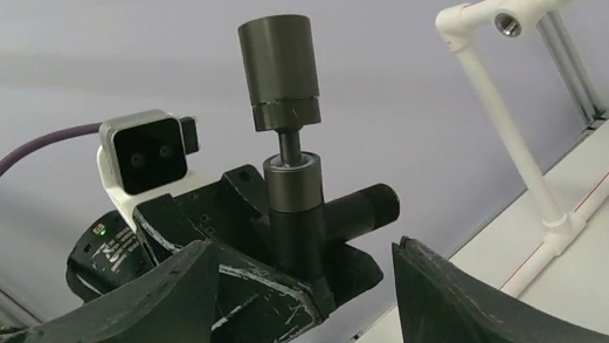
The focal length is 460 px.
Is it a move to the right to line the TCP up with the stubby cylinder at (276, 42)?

no

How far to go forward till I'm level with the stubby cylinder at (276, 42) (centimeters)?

In the gripper's forward direction, the gap from the tips to the stubby cylinder at (276, 42) measures 6.3 cm.

